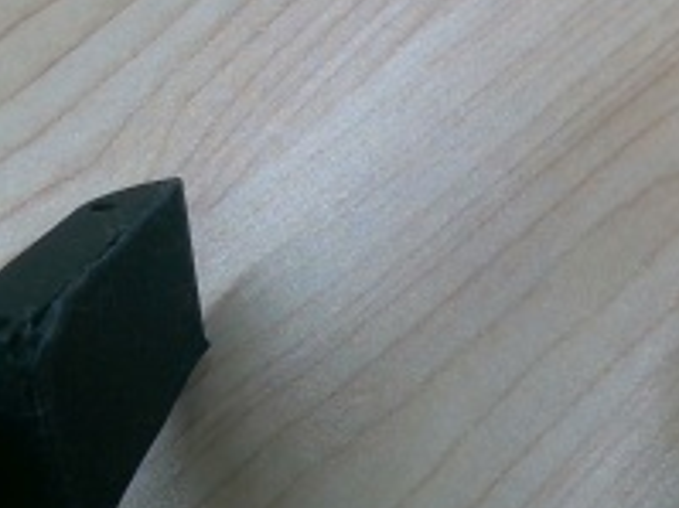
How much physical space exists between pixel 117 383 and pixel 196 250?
0.038 meters

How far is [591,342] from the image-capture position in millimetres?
100

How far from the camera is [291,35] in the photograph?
125 millimetres

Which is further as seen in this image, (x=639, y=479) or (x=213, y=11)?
(x=213, y=11)

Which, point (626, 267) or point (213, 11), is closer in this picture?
point (626, 267)

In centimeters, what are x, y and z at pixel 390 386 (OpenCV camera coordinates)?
(0.7, 1.8, 10.1)

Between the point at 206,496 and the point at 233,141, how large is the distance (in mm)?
53

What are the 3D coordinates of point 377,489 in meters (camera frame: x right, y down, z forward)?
(0.005, 0.031, 0.096)

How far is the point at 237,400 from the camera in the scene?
0.103 meters

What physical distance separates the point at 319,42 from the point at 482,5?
0.028 metres

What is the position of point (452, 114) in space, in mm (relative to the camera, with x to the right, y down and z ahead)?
(18, -22, 116)

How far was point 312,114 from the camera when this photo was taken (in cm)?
11.9

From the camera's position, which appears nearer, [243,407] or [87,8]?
[243,407]

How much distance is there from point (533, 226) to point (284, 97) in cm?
4.5

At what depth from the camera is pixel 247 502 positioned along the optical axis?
98 millimetres

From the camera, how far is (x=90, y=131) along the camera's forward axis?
0.401ft

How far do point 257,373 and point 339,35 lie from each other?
5.7 centimetres

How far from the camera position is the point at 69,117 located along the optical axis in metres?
0.123

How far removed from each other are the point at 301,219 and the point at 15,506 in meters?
0.056

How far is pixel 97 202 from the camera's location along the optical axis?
0.293 feet

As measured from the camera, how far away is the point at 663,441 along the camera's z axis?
0.308 feet
